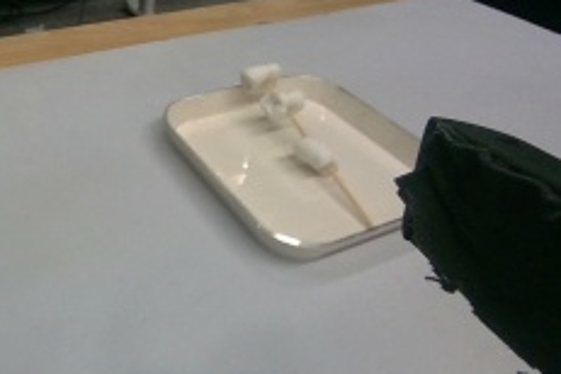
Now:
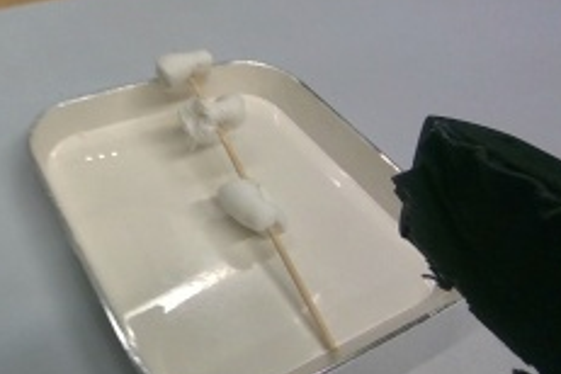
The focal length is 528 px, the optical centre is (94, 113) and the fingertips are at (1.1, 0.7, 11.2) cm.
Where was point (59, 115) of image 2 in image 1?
[183, 105]
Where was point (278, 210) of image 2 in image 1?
[332, 154]
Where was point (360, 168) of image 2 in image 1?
[393, 144]
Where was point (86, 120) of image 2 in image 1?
[197, 110]
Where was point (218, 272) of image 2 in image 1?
[298, 194]
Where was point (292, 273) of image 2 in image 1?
[347, 193]
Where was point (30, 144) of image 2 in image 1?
[167, 121]
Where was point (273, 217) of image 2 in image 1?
[330, 156]
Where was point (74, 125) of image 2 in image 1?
[190, 113]
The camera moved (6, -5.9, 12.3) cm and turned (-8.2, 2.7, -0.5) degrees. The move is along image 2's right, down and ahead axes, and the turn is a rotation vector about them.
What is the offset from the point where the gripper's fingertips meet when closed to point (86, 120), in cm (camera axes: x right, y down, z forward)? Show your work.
Same point in image 1: (197, 110)
Lens distortion: small
Without the rotation = (197, 110) rotated by (8.2, -2.7, 0.5) degrees = (173, 35)
Parallax in x = 173 - 86 = 87 px
Pixels from centre = 173 - 94 = 79 px
Depth = (focal length * move right - pixels from centre * move ahead) / parallax = (528 * 6 - 79 * 12.3) / 87 = (3168 - 971.7) / 87 = 2196.3 / 87 = 25.2 cm
Right of the camera = (x - centre x) * depth / focal length = (86 - 94) * 25.2 / 528 = -0.4 cm
Down from the camera = (y - centre y) * depth / focal length = (120 - 113) * 25.2 / 528 = 0.3 cm
From the fingertips = (right, down, depth) - fingertips = (-0.4, 0.3, 25.2) - (1.1, 0.7, 11.2) = (-1.5, -0.4, 14.0) cm
Would closing now pinch that exact spot? no
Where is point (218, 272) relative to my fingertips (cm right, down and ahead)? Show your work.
Same point in image 1: (298, 194)
Lens distortion: small
Without the rotation = (298, 194) rotated by (8.2, -2.7, 0.5) degrees = (267, 119)
Parallax in y = 119 - 272 = -153 px
Pixels from centre = 119 - 113 = 6 px
Depth = (focal length * move down - pixels from centre * move ahead) / parallax = (528 * (-5.9) - 6 * 12.3) / (-153) = (-3115.2 - 73.8) / (-153) = -3189 / (-153) = 20.8 cm
Right of the camera = (x - centre x) * depth / focal length = (218 - 94) * 20.8 / 528 = 4.9 cm
Down from the camera = (y - centre y) * depth / focal length = (272 - 113) * 20.8 / 528 = 6.3 cm
From the fingertips = (right, down, depth) - fingertips = (4.9, 6.3, 20.8) - (1.1, 0.7, 11.2) = (3.8, 5.6, 9.6) cm
Would closing now pinch that exact spot? no
